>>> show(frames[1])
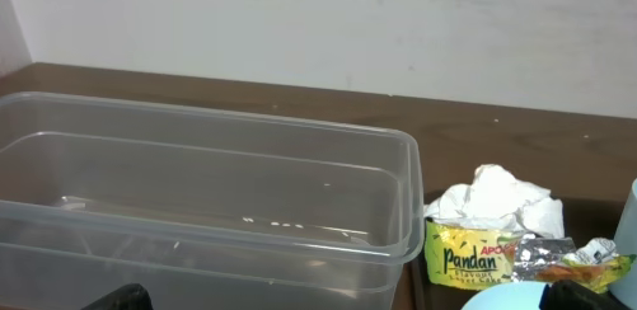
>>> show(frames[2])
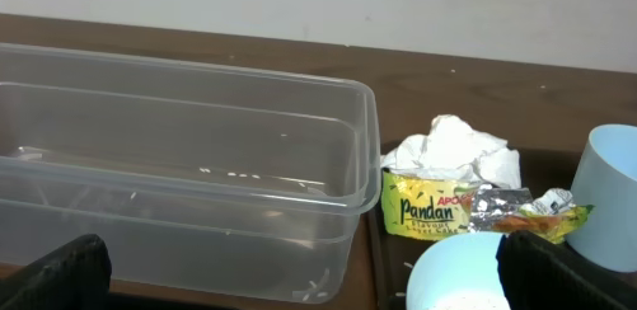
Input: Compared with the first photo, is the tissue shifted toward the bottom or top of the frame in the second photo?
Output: Top
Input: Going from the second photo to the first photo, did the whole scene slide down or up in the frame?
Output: Down
